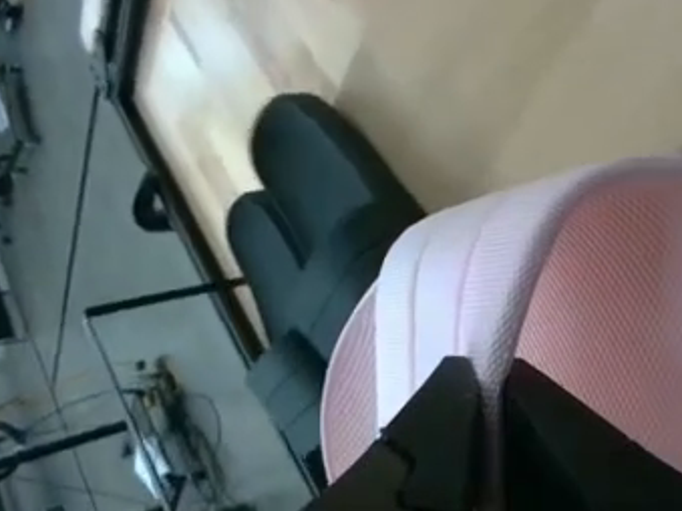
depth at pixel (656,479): 6.1 centimetres
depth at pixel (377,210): 37.8 centimetres
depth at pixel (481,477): 8.8 centimetres
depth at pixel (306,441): 40.7 centimetres
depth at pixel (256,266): 50.8 centimetres
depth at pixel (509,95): 33.0 centimetres
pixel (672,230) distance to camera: 13.1 centimetres
